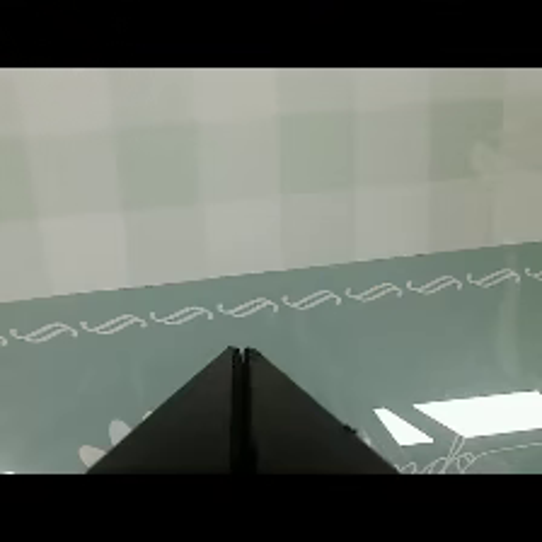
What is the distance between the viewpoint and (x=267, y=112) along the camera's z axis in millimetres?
282

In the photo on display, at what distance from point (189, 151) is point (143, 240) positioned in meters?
0.05

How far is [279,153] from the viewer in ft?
0.95

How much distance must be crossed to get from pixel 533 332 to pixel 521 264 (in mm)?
44

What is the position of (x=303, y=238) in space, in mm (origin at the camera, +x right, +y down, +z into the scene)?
(27, -22, 304)

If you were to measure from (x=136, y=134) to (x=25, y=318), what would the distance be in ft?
0.35

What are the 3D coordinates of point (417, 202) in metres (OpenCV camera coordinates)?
(0.087, -0.041, 0.307)

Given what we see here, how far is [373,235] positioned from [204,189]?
9.3 cm

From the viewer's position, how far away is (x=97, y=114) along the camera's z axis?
270mm

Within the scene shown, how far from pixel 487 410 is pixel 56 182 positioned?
0.910 ft

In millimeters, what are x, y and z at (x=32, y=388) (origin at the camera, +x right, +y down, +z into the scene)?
(-115, 57, 304)

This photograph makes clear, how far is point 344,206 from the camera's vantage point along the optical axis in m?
0.30

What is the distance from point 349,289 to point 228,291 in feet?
0.22

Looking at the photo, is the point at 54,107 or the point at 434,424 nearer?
the point at 54,107

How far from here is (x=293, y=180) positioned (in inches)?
11.56

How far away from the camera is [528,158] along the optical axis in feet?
1.02

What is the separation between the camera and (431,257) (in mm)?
318

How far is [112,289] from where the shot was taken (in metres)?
0.30

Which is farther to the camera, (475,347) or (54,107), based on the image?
(475,347)

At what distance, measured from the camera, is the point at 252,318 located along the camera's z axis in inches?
12.28
